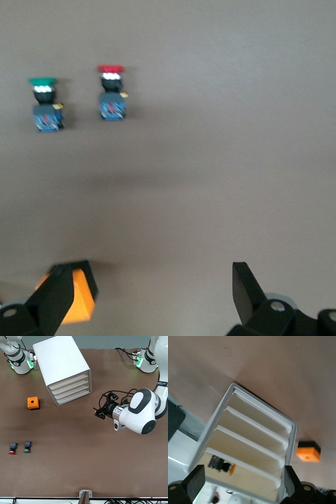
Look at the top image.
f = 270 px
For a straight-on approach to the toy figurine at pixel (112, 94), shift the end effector 0.071 meters left and 0.140 meters up.
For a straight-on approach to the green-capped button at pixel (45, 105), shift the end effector 0.172 meters left and 0.126 meters up.
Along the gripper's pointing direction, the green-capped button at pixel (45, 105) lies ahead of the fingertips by 0.253 meters.
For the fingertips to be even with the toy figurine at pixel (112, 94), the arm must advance 0.249 meters.
